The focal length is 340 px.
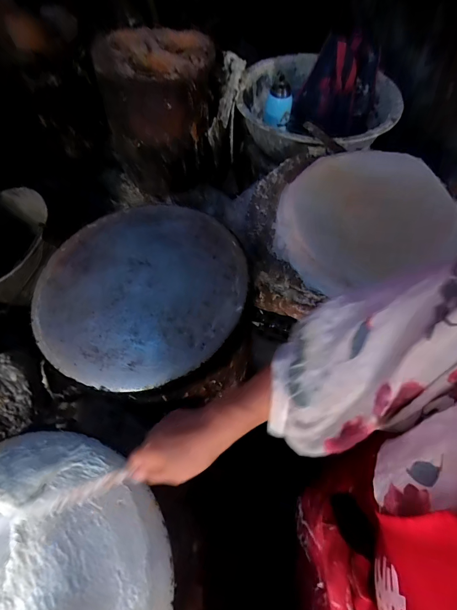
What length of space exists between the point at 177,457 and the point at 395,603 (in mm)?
228

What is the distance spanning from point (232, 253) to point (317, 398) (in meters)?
0.333

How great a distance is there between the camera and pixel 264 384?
1.245 feet

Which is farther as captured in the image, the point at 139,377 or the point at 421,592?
the point at 139,377

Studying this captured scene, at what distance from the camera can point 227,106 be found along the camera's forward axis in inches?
38.27

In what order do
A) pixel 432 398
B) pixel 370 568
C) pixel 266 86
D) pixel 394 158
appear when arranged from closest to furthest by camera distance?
pixel 432 398, pixel 370 568, pixel 394 158, pixel 266 86

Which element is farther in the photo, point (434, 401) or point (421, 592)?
point (434, 401)

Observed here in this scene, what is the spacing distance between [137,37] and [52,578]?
3.902 feet

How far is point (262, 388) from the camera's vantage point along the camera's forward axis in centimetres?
37.9

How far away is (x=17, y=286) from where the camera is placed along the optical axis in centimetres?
83.9

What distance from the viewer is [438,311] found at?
0.868 ft

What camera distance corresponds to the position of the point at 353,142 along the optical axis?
3.022 feet

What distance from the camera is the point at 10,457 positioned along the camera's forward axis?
47.3cm

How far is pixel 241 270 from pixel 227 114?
631mm

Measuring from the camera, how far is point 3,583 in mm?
398

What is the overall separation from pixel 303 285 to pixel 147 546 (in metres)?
0.487

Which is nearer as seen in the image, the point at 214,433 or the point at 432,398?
the point at 432,398

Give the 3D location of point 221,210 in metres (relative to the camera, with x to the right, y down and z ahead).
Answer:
(-0.026, -0.326, 1.180)

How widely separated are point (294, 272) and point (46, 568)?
23.00 inches

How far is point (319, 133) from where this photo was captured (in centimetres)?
87.2

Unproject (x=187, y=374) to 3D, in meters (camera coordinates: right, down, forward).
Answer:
(-0.062, 0.105, 0.517)

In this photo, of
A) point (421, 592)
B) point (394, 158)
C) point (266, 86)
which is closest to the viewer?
point (421, 592)

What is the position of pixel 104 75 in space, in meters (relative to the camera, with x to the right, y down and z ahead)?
(-0.334, -0.617, 0.924)
